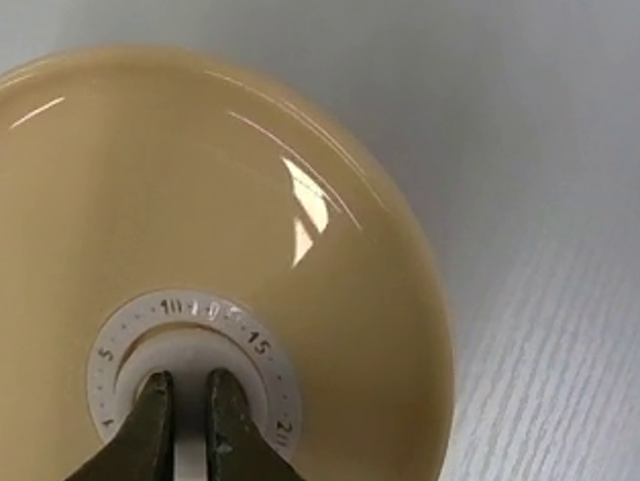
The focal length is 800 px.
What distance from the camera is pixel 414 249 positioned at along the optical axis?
144 millimetres

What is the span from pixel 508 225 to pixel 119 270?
0.12 m

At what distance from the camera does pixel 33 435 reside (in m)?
0.15

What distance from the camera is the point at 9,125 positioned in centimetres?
14.3

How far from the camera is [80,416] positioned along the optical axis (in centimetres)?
15.3

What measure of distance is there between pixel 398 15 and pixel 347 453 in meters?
0.13

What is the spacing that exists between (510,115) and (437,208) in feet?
0.10

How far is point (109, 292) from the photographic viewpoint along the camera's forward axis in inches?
5.81

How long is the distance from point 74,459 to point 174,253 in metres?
0.05

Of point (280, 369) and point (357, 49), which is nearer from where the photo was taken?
point (280, 369)

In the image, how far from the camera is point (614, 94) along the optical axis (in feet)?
0.73

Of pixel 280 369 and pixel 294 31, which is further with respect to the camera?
pixel 294 31

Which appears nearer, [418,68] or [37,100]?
[37,100]

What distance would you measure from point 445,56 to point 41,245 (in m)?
0.13

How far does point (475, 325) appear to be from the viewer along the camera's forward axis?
0.23 meters

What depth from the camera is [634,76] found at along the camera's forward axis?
222 millimetres

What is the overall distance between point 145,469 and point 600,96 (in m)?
0.17

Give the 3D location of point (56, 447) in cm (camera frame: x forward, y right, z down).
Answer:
(15.4, -5.3, 4.2)

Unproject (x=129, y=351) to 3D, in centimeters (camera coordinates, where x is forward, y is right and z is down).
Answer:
(14.8, -3.6, 2.1)

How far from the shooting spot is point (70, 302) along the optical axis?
148 millimetres

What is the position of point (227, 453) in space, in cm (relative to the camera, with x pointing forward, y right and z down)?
(10.2, -1.2, 2.8)
